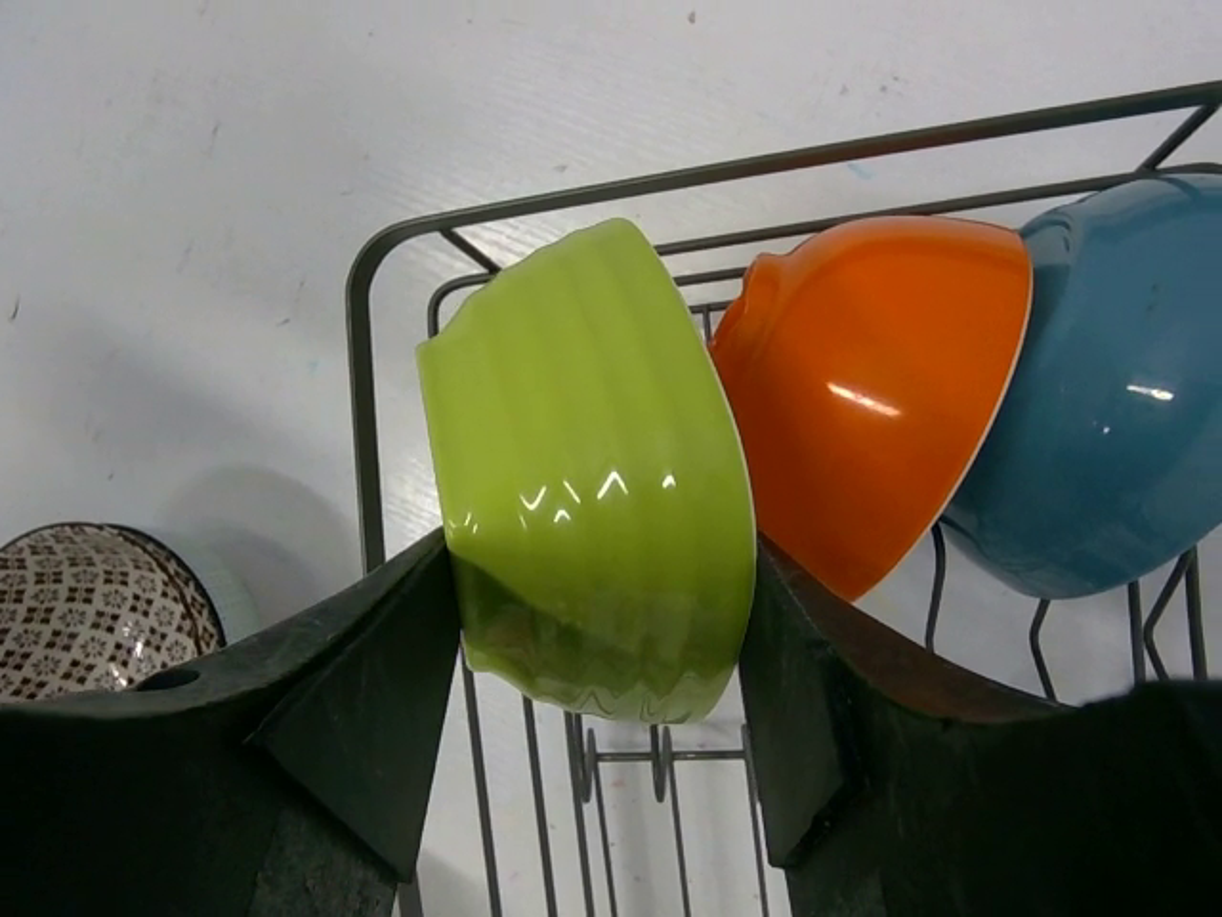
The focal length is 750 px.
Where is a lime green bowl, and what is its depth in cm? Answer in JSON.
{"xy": [596, 491], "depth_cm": 11.9}
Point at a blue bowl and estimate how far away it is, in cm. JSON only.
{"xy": [1093, 486], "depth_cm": 16.4}
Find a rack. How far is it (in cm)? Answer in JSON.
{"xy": [655, 755], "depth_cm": 31.1}
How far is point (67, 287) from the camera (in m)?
0.371
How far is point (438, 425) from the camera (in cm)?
13.4
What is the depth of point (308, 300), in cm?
34.3
